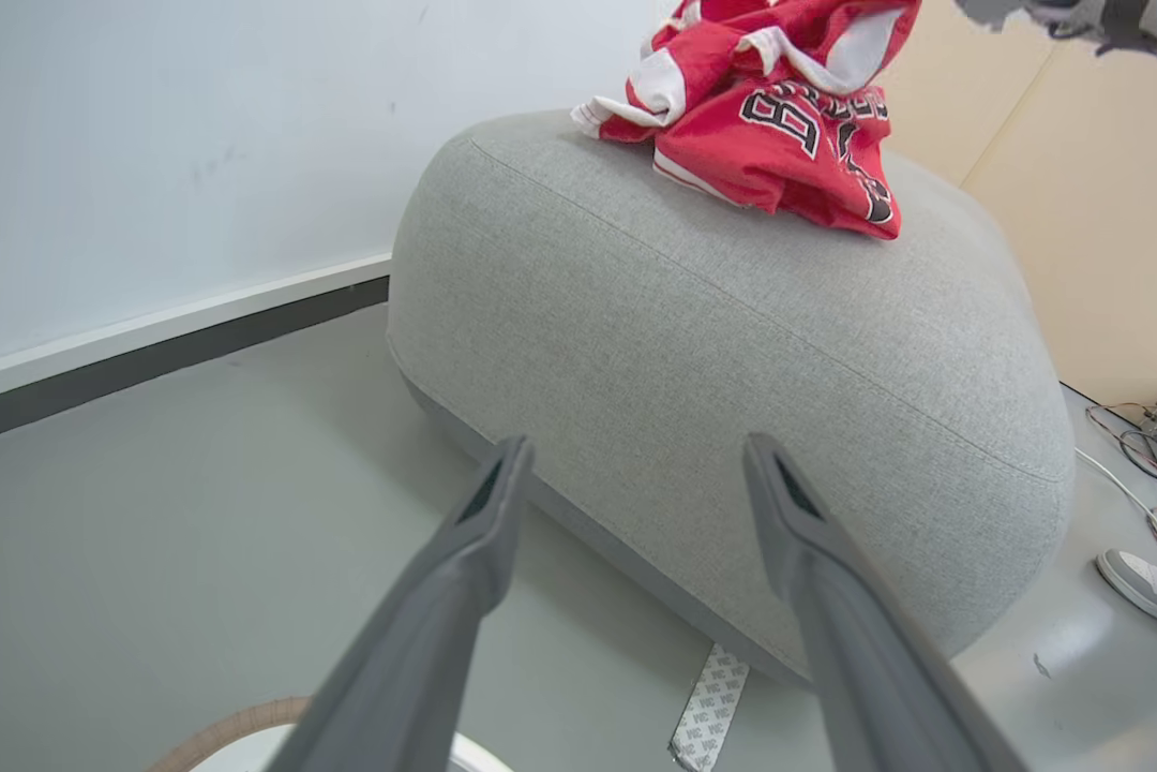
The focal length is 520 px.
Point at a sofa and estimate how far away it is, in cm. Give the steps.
Pixel: (732, 355)
Endpoints: (468, 129), (1037, 575)
Size in the image = √((1037 − 468)² + (575 − 129)²) = 723 px
Physical size ≈ 50.8 cm
Depth = focal length × physical size / size in the image = 520 × 50.8 / 723 = 36.5 cm
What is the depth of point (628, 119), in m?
0.38
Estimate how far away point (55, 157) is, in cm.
36.2
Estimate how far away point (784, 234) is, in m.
0.38
